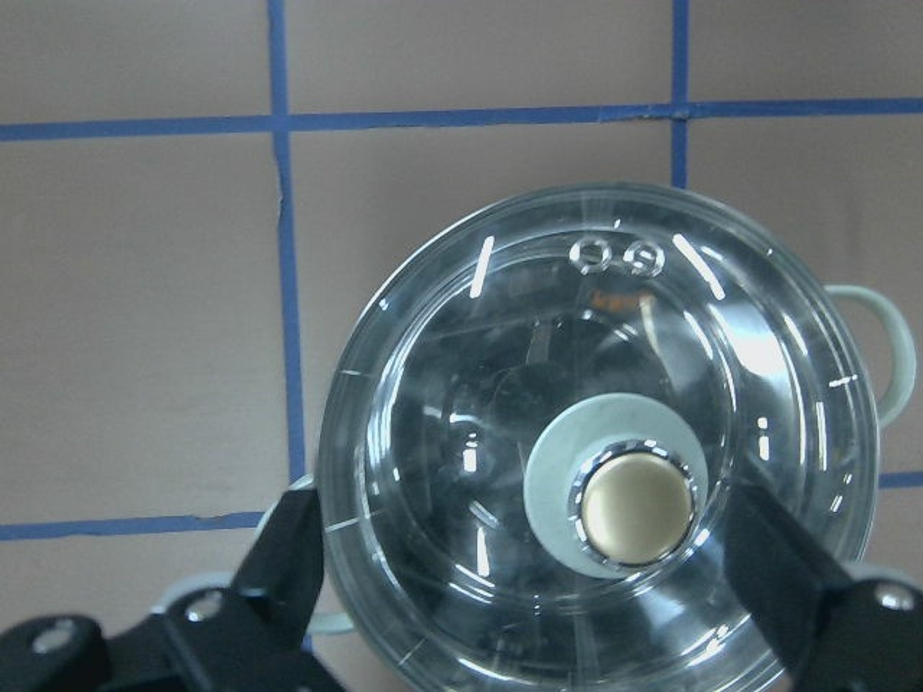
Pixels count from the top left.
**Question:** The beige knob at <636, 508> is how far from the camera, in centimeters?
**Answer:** 22.6 cm.

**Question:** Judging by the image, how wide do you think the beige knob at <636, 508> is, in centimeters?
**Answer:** 3.8 cm.

